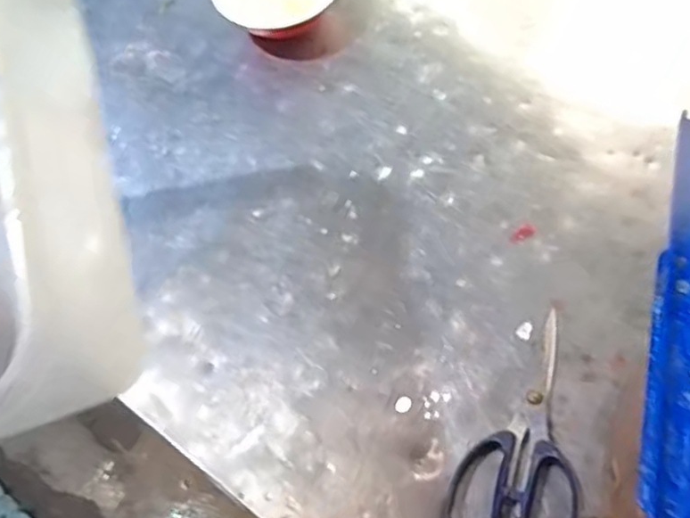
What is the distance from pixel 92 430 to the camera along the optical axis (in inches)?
49.89

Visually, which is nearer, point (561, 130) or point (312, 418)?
point (312, 418)

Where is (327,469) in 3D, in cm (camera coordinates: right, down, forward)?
(-1.2, 14.5, 47.3)

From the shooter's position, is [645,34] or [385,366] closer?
[385,366]

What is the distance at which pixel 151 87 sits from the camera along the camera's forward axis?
2.172ft

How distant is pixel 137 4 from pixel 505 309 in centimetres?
49.6

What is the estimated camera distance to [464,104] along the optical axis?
0.62 metres

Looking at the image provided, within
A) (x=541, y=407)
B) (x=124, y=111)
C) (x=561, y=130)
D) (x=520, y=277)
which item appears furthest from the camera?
(x=124, y=111)

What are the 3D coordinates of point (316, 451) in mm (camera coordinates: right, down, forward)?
(-20, 135, 480)

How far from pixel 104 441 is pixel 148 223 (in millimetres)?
804

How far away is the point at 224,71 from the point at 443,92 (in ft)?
0.69

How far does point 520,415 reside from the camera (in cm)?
47.6

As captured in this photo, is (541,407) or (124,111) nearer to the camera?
(541,407)

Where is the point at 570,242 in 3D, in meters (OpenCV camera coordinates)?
(0.179, -0.012, 0.545)

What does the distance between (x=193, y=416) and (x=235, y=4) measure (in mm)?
379

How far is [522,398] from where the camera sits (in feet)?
1.58

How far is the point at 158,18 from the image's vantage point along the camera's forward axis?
2.340 feet

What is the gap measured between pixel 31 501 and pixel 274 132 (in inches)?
37.13

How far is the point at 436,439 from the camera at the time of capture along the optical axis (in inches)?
18.69

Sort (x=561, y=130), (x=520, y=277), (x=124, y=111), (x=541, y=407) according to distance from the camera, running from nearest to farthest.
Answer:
(x=541, y=407) → (x=520, y=277) → (x=561, y=130) → (x=124, y=111)

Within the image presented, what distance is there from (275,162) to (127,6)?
26.4 cm

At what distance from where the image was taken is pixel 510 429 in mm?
471

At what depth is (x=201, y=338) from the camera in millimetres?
529
